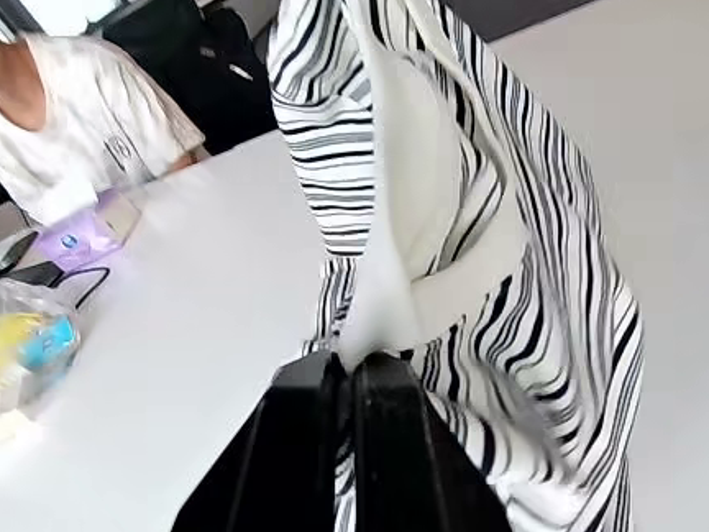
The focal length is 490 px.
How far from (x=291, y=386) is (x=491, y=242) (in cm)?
7.0

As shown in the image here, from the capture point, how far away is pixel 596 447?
140 millimetres

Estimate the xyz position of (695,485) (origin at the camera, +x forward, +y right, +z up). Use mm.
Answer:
(192, 141, -90)

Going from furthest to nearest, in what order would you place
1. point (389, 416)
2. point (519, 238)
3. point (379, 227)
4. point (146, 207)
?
point (146, 207)
point (519, 238)
point (379, 227)
point (389, 416)

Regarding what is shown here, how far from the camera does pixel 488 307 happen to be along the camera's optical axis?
0.126 metres

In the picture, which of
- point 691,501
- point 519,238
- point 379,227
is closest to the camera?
point 379,227

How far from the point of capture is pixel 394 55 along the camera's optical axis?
0.118 metres

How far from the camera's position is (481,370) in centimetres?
12.3

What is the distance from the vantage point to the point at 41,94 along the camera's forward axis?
973 millimetres

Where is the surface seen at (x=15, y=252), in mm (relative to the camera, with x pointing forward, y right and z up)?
(1046, -693, 25)

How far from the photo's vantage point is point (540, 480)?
0.117 meters

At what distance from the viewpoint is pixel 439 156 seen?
4.54 inches

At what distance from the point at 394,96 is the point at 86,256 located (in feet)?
2.591

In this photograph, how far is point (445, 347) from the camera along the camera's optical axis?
4.54 inches

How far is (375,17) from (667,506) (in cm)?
20.8

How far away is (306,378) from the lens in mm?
80

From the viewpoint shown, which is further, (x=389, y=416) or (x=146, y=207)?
(x=146, y=207)

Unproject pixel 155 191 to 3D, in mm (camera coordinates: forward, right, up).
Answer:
(927, -356, 130)

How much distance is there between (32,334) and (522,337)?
0.607 m

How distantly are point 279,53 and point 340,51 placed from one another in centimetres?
1.8

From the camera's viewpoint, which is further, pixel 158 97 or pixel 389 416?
pixel 158 97

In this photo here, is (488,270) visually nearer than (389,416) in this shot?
No

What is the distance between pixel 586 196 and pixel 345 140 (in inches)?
3.36
